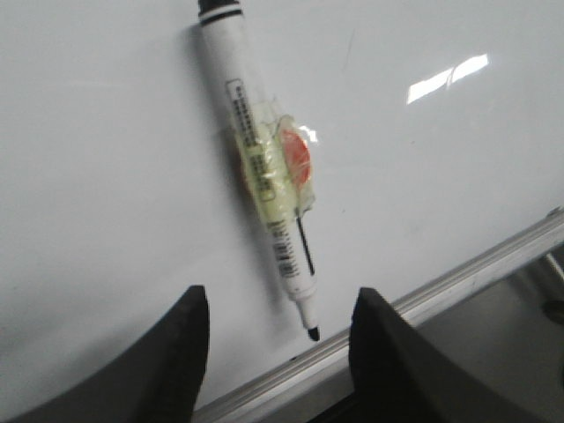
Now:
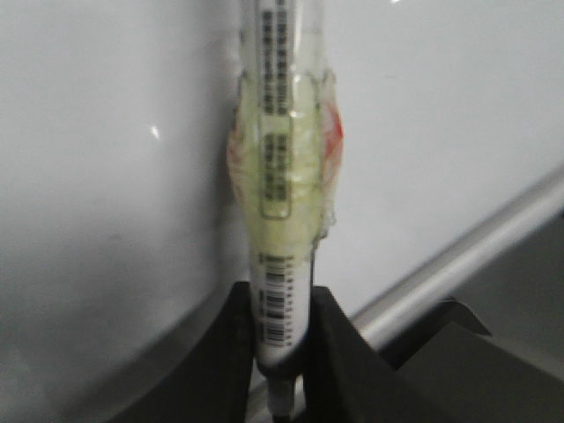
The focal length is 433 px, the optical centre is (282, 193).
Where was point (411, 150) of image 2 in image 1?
[441, 198]
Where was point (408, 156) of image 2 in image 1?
[439, 202]
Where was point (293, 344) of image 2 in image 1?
moved
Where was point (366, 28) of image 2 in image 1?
[422, 118]
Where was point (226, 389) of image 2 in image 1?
on the gripper
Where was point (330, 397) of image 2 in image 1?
on the gripper
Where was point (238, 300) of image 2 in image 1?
on the gripper
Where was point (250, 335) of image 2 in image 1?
on the gripper
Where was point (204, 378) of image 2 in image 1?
on the gripper
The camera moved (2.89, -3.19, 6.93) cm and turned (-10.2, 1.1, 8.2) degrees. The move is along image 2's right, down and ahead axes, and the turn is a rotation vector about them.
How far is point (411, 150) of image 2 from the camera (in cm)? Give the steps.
In image 1: (441, 198)
Lens distortion: small
Corrected for the turn = (441, 198) rotated by (10.2, -1.1, -8.2) degrees = (428, 98)
Disparity in y = 98 − 150 = -52 px
Pixels from centre = 98 − 193 = -95 px
Depth = (focal length × move down − pixels from centre × move ahead) ÷ disparity = (433 × (-3.19) − (-95) × 6.93) ÷ (-52) = (-1381.27 − (-658.35)) ÷ (-52) = -722.92 ÷ (-52) = 13.9 cm
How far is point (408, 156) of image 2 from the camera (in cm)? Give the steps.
In image 1: (439, 202)
Lens distortion: small
Corrected for the turn = (439, 202) rotated by (10.2, -1.1, -8.2) degrees = (426, 103)
Disparity in y = 103 − 156 = -53 px
Pixels from centre = 103 − 193 = -90 px
Depth = (focal length × move down − pixels from centre × move ahead) ÷ disparity = (433 × (-3.19) − (-90) × 6.93) ÷ (-53) = (-1381.27 − (-623.7)) ÷ (-53) = -757.57 ÷ (-53) = 14.3 cm
